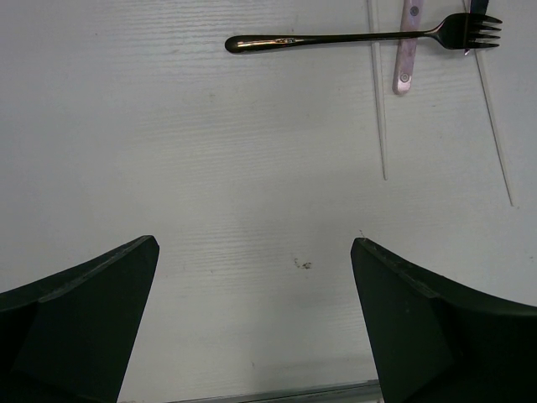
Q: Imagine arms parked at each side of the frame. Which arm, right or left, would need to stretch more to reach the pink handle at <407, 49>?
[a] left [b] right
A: a
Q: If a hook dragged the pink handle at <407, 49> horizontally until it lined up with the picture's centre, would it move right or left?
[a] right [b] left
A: b
